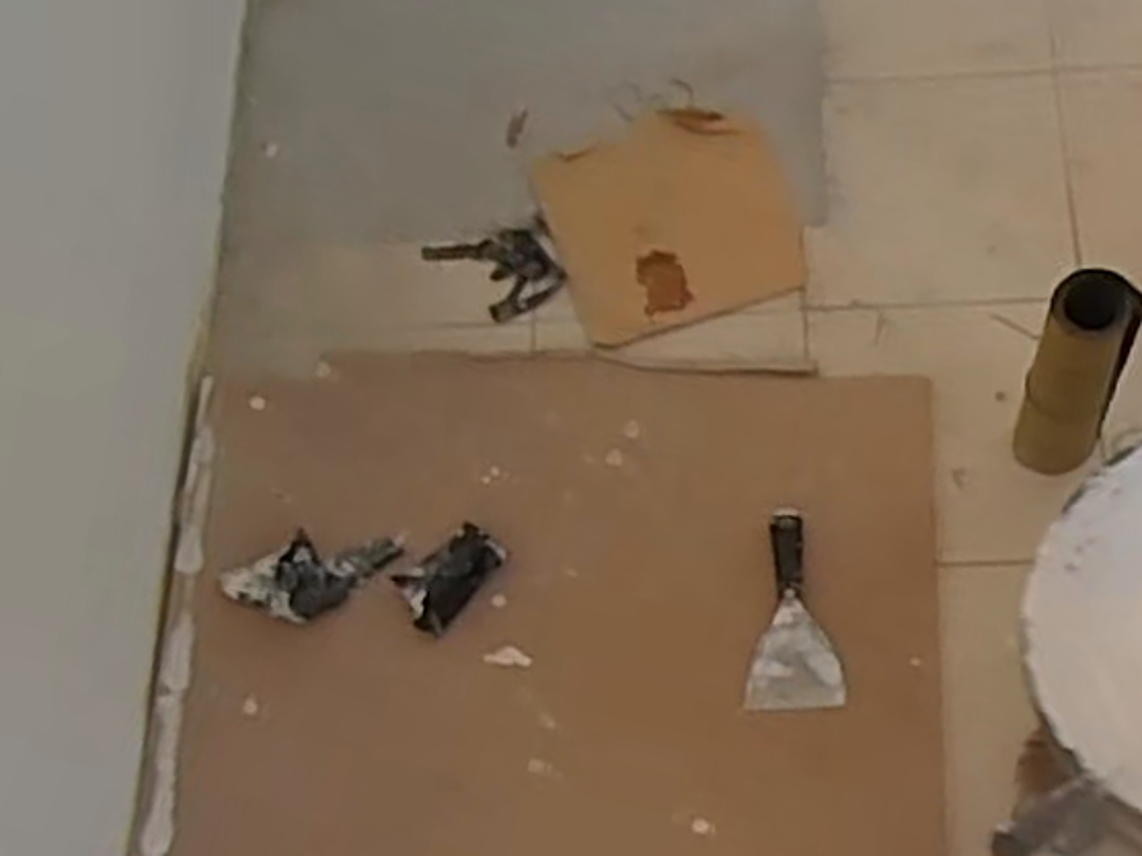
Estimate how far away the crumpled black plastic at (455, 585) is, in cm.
145.0
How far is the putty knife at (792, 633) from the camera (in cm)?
143.0
